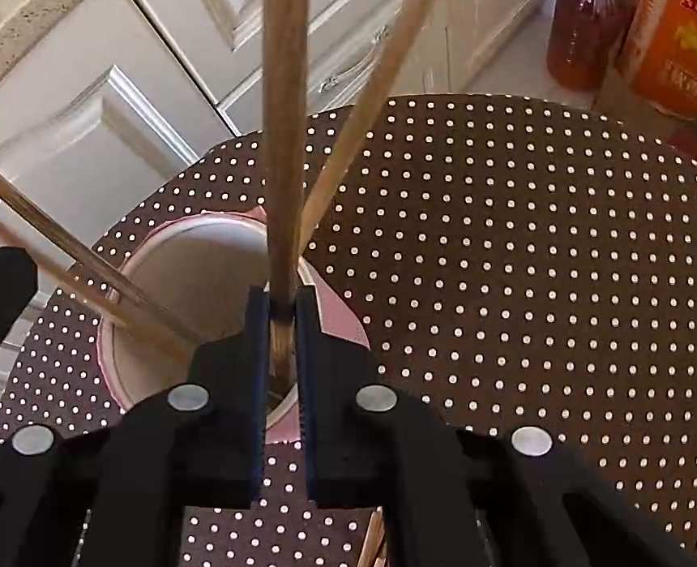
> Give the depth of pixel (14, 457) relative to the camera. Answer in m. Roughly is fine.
0.06 m or so.
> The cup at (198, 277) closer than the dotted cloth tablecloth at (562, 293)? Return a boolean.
true
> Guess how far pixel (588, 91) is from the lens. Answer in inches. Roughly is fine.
It's about 39 in away.
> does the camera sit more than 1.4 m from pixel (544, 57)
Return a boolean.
false
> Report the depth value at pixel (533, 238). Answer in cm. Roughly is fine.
About 26 cm from the camera.
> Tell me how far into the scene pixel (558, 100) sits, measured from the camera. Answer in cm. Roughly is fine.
The camera is 102 cm from pixel (558, 100).
